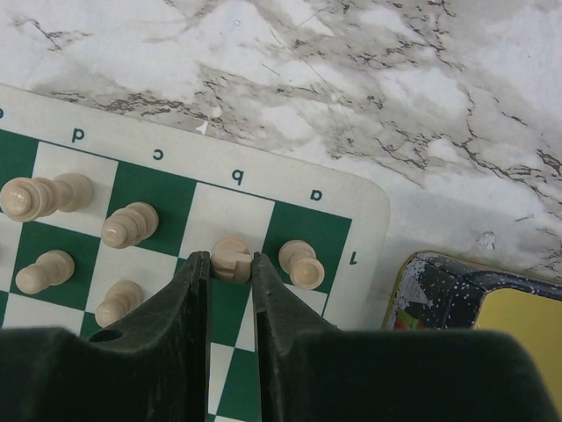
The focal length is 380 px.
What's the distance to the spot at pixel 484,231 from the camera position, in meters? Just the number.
0.192
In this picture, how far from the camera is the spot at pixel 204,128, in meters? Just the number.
0.172
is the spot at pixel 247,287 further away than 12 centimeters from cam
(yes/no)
Yes.
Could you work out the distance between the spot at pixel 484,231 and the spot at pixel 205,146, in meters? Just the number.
0.139
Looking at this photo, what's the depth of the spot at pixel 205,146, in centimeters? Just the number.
17.2
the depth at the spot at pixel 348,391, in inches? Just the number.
1.2
